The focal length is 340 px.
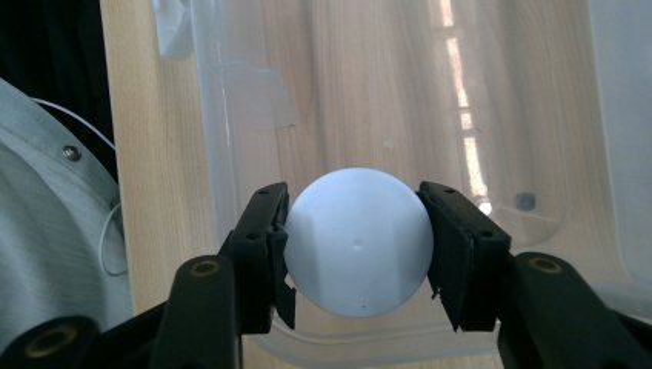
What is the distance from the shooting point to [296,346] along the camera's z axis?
20.5 centimetres

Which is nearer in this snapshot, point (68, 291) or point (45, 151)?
point (45, 151)

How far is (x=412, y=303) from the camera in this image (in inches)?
8.03

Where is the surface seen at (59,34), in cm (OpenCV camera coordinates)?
(-17.5, -9.9, 21.8)

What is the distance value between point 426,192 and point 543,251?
155 millimetres

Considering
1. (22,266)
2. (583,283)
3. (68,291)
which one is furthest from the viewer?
(68,291)

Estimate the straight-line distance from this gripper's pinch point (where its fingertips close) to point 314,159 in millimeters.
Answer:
97

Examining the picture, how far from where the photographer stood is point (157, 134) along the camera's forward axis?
0.207 m

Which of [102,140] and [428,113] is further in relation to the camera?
[102,140]

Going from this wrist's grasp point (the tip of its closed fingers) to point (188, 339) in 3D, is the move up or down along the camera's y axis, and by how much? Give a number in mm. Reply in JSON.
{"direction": "down", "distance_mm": 17}

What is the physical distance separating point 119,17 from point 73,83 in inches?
2.11

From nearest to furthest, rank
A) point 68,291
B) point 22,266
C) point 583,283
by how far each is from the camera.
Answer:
point 583,283 < point 22,266 < point 68,291

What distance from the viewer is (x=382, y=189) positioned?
89 mm

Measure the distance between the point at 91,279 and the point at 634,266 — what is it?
34.9cm

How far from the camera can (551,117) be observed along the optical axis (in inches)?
8.04

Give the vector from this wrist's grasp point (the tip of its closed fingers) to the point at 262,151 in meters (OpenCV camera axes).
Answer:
(-0.048, -0.027, 0.094)

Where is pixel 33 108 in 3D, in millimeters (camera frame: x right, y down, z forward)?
(-175, -46, 198)

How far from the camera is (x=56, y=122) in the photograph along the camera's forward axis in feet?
0.676

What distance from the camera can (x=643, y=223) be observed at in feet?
0.666

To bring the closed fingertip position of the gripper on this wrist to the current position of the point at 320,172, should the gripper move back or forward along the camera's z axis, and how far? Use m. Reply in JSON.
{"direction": "forward", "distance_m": 0.093}

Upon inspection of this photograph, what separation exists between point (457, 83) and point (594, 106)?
8.5cm

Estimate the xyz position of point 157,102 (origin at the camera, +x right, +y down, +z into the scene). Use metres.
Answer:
(-0.105, -0.051, 0.207)

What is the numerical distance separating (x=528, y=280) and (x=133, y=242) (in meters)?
0.214

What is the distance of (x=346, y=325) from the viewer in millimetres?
204

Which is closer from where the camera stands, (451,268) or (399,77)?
(451,268)

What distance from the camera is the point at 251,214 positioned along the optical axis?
0.279ft

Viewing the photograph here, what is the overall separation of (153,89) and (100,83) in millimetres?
45
